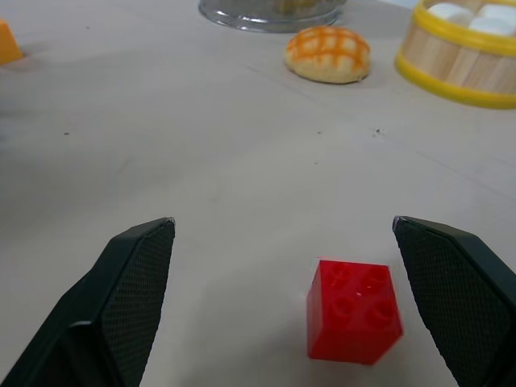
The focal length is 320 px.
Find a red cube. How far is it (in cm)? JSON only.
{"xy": [353, 312], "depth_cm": 11.9}
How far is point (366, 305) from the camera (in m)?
0.121
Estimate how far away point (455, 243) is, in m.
0.074
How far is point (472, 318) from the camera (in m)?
0.066
